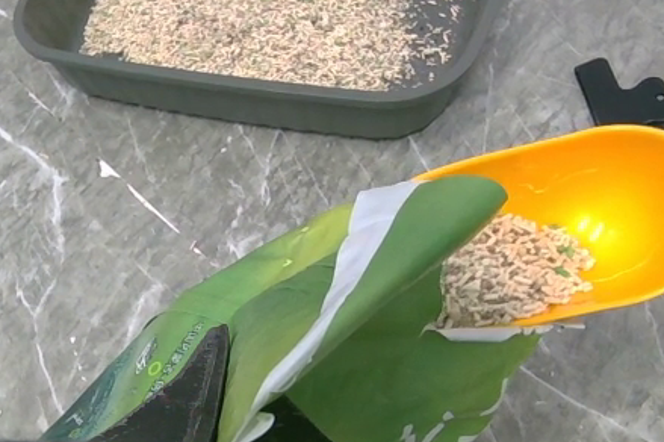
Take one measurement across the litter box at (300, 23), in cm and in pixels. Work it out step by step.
Actual size ≈ 34.4 cm
Edge pixels: (14, 23), (490, 23)
Apparent size = 490 - 14 = 476 px
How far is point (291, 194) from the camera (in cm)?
41.6
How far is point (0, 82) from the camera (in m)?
0.515
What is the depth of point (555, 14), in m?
0.451
